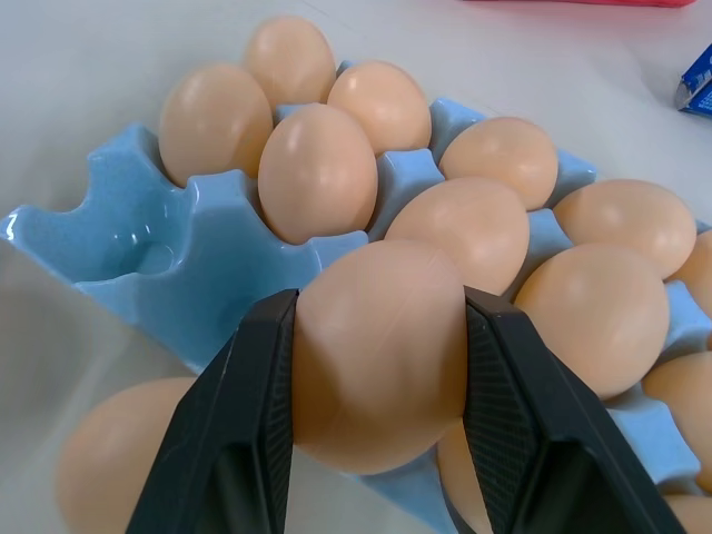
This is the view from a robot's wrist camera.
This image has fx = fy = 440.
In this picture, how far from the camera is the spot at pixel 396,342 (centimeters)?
approx. 7.7 centimeters
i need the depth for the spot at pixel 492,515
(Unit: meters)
approx. 0.071 meters
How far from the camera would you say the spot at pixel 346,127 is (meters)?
approx. 0.143 meters
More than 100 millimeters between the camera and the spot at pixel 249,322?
no
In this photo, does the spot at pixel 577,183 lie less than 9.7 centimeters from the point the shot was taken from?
no
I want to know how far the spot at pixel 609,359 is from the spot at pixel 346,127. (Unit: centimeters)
approx. 10.7 centimeters
